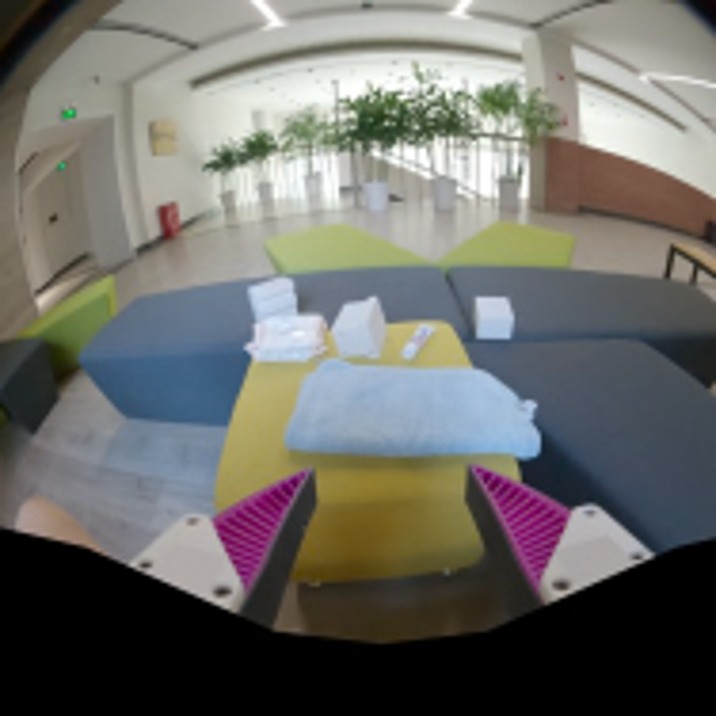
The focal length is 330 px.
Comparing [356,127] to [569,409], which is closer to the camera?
[569,409]

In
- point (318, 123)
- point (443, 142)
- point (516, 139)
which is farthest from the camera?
point (318, 123)

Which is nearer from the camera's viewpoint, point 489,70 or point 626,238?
point 626,238

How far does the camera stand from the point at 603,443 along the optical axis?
1.397 feet

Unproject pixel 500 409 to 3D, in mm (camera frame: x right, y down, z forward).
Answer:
(207, 77, 451)

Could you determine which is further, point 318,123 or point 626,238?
point 318,123

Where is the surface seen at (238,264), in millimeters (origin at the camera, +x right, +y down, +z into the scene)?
(-1100, -831, 2808)

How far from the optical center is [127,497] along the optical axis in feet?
2.719

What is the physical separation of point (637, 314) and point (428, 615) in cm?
98.4

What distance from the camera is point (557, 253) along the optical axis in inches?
46.61

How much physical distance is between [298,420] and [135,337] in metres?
0.803

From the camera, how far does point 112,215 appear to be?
3.460m

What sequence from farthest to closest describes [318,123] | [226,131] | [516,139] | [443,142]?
[226,131], [318,123], [443,142], [516,139]

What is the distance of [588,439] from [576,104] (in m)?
5.150

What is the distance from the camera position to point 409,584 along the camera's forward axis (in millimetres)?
582

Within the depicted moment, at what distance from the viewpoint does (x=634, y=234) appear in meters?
3.024

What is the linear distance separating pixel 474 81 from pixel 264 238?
543.7cm

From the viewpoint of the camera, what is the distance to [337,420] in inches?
18.29

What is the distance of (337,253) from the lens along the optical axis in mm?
1325

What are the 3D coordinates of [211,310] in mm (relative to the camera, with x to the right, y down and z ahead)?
(-473, -147, 990)

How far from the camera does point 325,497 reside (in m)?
0.404

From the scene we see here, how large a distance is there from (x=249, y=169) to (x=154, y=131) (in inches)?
90.60

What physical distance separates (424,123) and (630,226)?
336.6 cm
